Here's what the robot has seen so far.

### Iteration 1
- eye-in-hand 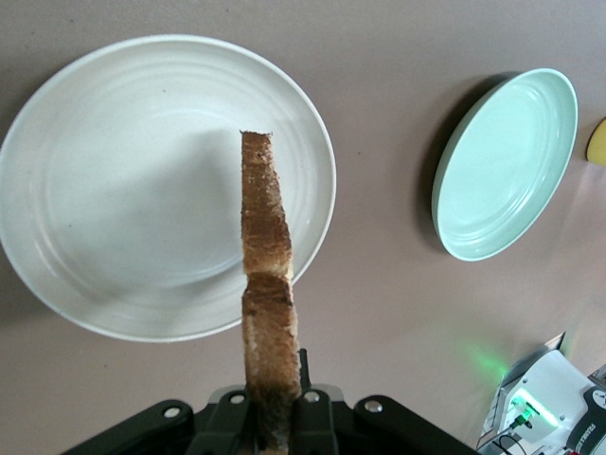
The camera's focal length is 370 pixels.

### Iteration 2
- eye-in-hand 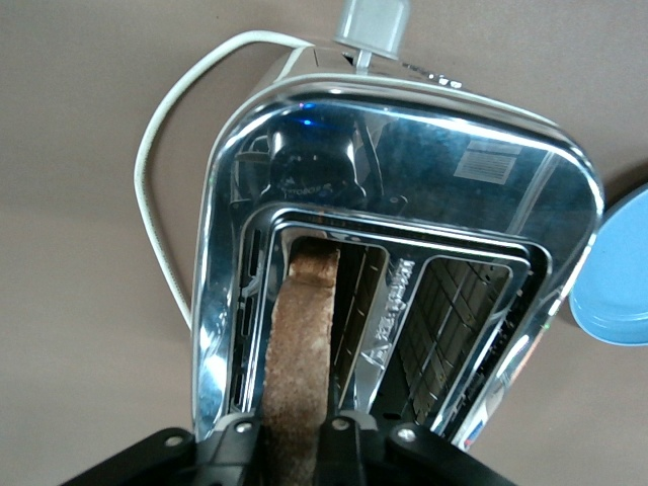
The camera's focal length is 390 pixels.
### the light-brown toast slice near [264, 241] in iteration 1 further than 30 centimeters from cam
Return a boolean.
false

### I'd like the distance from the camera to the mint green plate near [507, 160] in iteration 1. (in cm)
39.5

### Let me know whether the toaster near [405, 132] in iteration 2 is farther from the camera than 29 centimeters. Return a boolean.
false

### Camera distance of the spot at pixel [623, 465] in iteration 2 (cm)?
56.7

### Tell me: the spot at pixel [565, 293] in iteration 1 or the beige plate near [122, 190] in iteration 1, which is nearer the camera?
beige plate near [122, 190] in iteration 1

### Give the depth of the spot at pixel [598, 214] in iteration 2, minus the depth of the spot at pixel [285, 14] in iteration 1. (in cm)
-8.9

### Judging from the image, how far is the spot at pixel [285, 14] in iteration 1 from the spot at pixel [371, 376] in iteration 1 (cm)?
41.1

